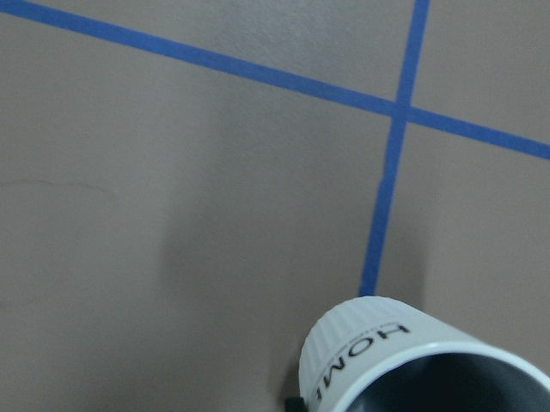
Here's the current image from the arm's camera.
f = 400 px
Say the depth of the spot at <147, 72>. I need it in centimetres.

23.0

Quick one: depth of the spot at <85, 185>, in centimetres?

22.2

Calculate the distance from the spot at <85, 185> to the spot at <467, 261>. I need it in centimetres.

23.1

How far into the scene is the spot at <466, 219>, counting from the camera, in centimetres?

24.9

